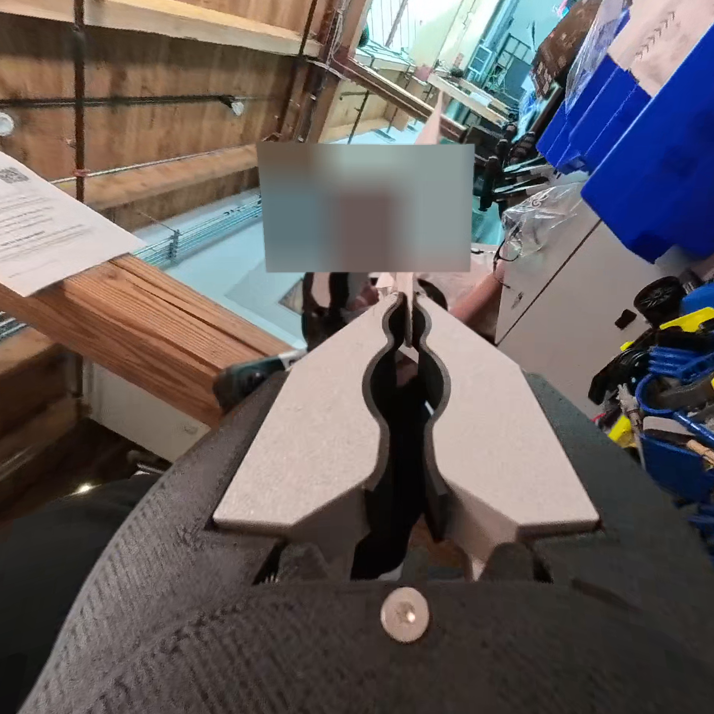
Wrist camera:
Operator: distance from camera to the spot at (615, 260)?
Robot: Around 37.8cm.
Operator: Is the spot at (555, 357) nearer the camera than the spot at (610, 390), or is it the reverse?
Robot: The spot at (610, 390) is closer.
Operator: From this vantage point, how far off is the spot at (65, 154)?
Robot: 296.6cm from the camera.
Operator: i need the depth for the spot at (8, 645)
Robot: That's 27.7cm.
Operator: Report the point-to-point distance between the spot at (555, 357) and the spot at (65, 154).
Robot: Looks like 362.9cm.
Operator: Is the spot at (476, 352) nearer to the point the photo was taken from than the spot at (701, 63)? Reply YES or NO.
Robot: YES
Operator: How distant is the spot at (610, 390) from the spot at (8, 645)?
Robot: It comes to 40.5cm.
